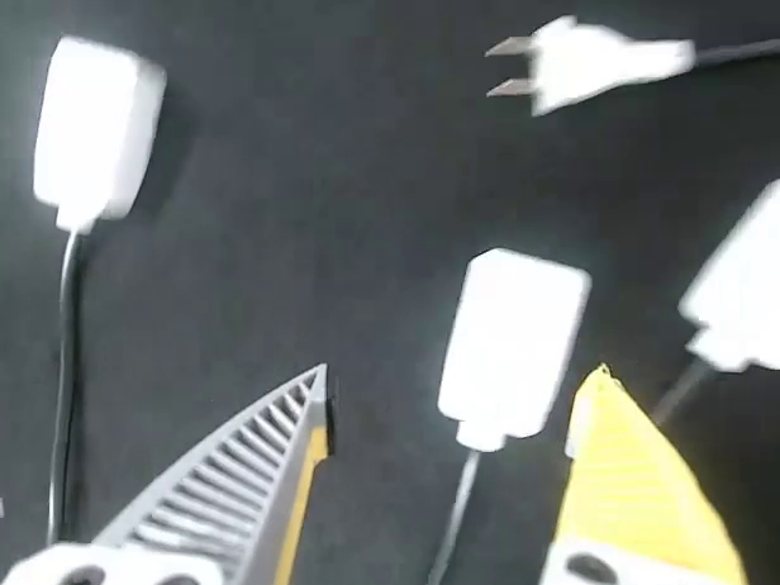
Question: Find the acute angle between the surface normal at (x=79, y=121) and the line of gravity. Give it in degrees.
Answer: 5 deg

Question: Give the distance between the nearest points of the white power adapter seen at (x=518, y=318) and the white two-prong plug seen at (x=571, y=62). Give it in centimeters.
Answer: 4.6 cm

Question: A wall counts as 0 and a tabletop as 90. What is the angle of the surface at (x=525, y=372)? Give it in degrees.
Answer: 75 deg

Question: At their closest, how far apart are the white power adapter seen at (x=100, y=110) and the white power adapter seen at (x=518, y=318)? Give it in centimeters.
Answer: 11.8 cm

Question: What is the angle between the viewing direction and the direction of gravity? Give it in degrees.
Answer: 7 deg

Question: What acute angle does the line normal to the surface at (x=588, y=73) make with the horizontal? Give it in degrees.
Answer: 87 deg

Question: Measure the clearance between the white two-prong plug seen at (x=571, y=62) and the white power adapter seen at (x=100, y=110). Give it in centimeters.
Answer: 11.2 cm

